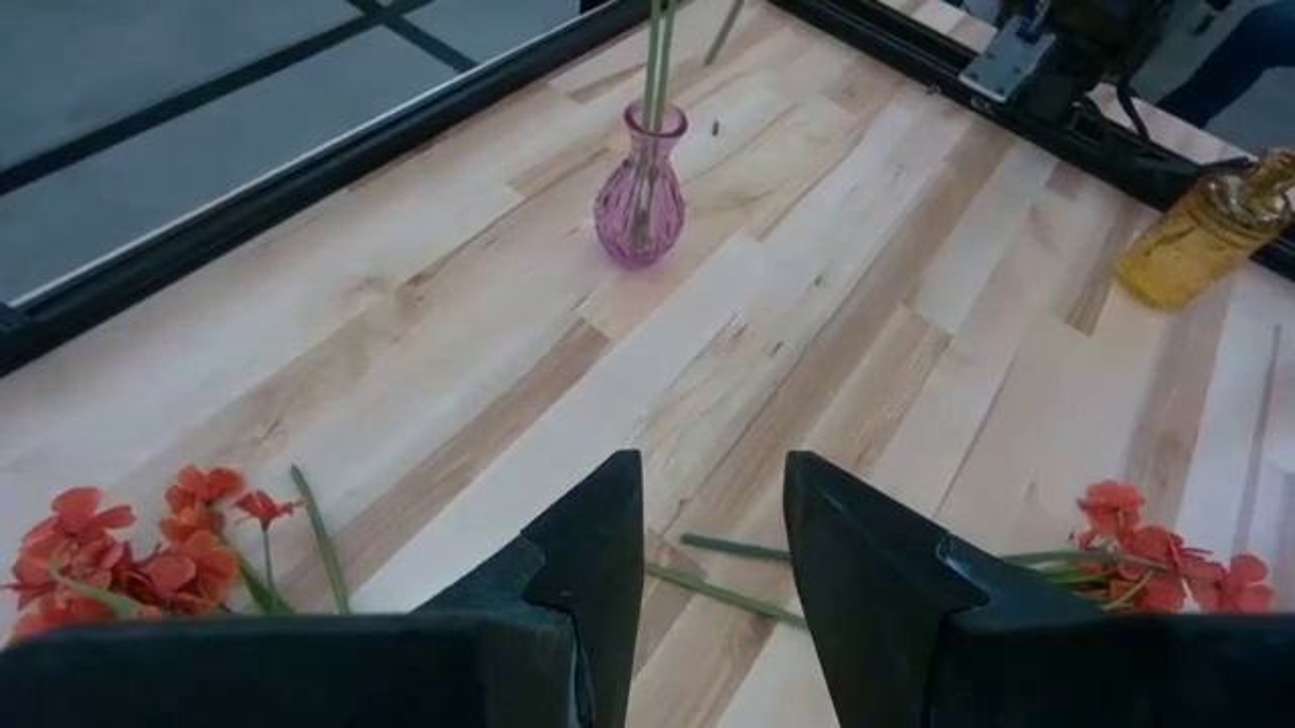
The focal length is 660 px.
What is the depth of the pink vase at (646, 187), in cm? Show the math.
Physical size ≈ 4.8 cm
Edge pixels: (604, 186), (679, 188)
Apparent size = √((679 - 604)² + (188 - 186)²) = 75 px
Distance = focal length × physical size / apparent size = 660 × 4.8 / 75 = 42.2 cm
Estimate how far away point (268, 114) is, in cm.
170.0
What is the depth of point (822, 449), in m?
0.407
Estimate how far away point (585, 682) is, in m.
0.063
